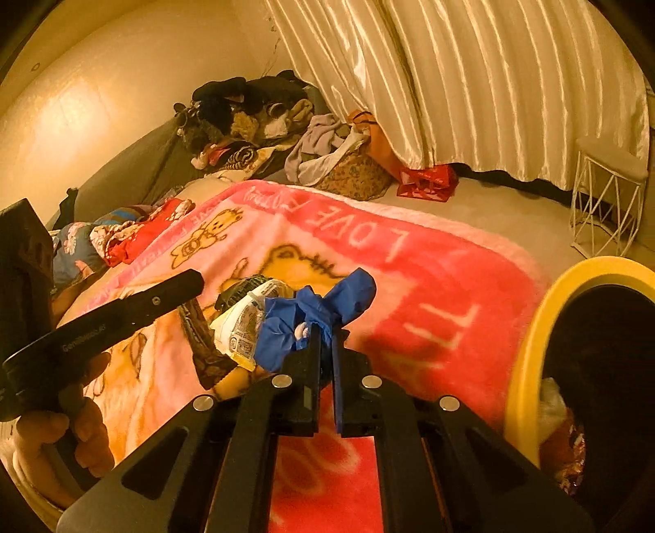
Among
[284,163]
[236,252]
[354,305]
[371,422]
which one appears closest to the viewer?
[371,422]

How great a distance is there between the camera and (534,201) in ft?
3.003

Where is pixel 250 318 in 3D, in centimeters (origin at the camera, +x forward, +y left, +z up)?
(23.6, 7.5, -4.8)

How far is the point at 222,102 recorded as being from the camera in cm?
127.8

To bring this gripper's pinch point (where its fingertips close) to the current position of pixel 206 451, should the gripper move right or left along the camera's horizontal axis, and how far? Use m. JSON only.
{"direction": "left", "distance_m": 0.033}

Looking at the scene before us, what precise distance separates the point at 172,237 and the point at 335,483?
2.459 feet

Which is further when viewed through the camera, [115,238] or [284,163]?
[284,163]

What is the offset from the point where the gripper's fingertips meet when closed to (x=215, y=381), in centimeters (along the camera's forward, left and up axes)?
(2.4, 8.0, -4.3)

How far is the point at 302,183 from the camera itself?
4.703ft

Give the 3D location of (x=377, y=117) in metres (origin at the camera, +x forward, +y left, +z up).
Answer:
(1.179, -0.279, 0.834)

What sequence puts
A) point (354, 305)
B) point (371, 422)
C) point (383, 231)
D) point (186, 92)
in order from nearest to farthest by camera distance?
1. point (371, 422)
2. point (354, 305)
3. point (383, 231)
4. point (186, 92)

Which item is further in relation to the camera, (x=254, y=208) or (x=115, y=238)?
(x=115, y=238)

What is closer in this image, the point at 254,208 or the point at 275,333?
the point at 275,333

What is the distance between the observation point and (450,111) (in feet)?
3.195

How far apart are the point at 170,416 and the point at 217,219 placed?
1.659 ft

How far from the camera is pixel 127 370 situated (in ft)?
0.879

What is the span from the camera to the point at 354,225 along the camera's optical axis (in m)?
0.332

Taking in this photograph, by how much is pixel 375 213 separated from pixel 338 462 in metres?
0.304

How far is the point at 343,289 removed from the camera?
131 mm

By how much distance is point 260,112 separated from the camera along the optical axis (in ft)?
4.532

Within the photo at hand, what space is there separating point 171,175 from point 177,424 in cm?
219.8

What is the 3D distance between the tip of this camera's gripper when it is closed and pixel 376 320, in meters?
0.098

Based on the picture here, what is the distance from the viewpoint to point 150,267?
563mm

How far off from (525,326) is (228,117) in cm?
177.7

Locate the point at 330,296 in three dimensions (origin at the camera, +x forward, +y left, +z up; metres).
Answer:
(0.131, -0.002, -0.014)

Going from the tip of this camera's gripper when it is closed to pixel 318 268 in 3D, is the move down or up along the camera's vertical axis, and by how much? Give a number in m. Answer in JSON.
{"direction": "up", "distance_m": 0.038}

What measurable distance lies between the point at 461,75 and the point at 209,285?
4.283ft
